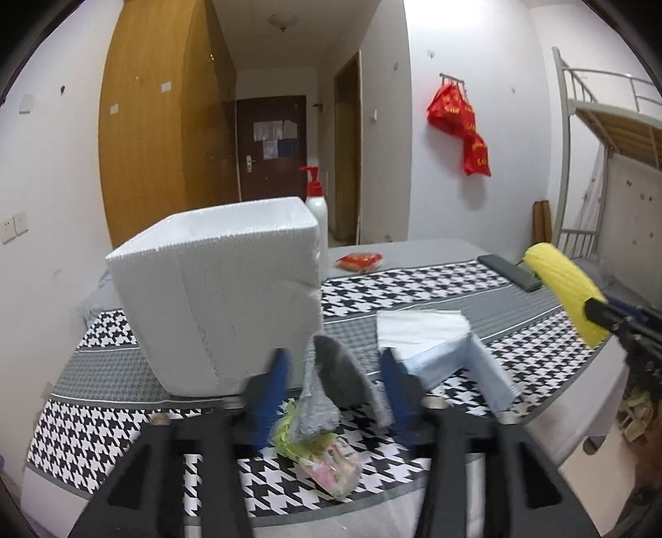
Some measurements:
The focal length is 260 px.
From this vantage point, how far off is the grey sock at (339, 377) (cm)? 19.4 cm.
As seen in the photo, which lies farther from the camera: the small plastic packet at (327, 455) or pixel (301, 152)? Pixel (301, 152).
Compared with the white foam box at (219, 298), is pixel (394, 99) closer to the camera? No.
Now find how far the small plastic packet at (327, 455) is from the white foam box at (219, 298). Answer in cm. 13.6 cm.
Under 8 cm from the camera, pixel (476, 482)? No.
